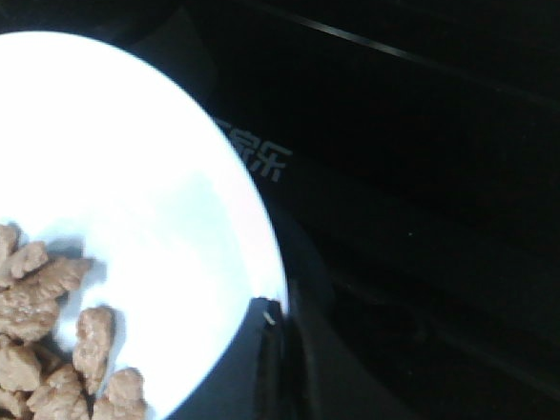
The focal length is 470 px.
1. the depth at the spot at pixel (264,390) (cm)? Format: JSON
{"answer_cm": 7.5}
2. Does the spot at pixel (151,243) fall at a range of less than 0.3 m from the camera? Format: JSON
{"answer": true}
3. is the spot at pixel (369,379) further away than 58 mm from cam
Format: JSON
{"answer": true}
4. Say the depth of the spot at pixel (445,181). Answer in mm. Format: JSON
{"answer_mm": 182}
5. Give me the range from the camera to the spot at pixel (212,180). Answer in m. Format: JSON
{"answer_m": 0.124}
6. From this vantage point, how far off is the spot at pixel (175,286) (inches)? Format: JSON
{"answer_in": 5.6}
